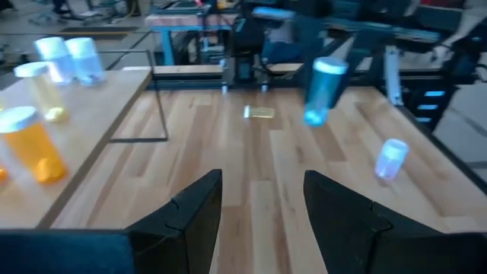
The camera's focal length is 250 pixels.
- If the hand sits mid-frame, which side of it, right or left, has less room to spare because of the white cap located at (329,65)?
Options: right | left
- right
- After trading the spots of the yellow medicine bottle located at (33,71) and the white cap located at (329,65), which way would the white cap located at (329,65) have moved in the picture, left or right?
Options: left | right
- left
